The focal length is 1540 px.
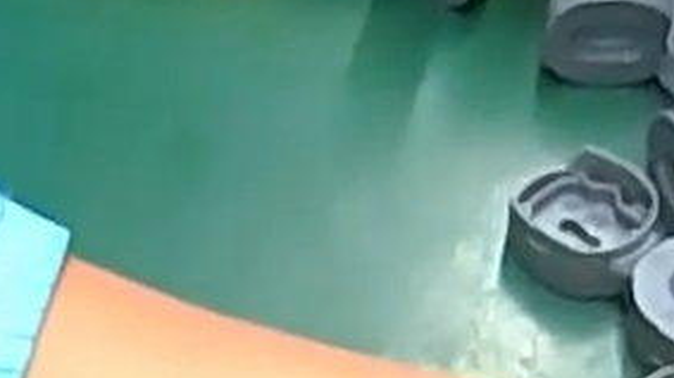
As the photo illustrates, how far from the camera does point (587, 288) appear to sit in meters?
0.289

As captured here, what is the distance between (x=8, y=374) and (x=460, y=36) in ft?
0.521

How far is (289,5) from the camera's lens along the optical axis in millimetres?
349

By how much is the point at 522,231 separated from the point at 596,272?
16mm

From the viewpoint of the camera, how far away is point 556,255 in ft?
0.941

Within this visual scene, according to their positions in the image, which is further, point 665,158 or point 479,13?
point 479,13

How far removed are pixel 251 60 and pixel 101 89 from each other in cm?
3.4

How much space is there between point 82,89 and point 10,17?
0.089ft

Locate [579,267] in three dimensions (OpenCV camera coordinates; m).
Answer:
(0.045, 0.015, 0.286)

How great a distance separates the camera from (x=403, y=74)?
0.331m

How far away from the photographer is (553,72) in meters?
0.330

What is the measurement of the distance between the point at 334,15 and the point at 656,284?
105 mm

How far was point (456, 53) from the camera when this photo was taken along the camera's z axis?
33.5 centimetres

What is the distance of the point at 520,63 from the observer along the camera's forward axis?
330 mm

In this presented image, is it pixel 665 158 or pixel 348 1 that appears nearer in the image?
pixel 665 158

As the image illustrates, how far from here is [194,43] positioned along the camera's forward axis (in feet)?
1.132

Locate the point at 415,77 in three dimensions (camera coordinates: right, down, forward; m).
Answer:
(0.017, -0.024, 0.330)

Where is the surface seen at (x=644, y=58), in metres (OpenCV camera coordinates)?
(0.064, -0.027, 0.320)

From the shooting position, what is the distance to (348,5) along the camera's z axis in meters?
0.346
